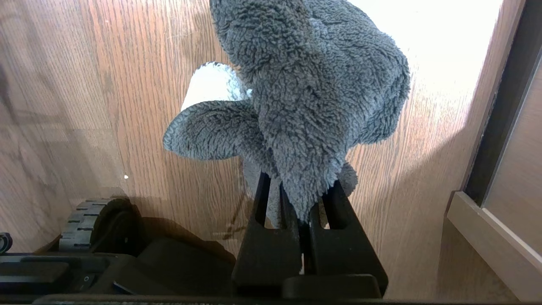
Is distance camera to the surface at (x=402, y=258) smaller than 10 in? no
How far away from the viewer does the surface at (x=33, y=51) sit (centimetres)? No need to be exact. 42 cm
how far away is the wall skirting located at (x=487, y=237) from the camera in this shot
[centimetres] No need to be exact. 42 cm
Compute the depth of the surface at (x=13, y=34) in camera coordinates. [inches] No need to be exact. 16 in
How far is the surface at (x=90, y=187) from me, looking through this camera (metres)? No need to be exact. 0.52 m
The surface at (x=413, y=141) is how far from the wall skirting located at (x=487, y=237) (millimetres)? 185 mm
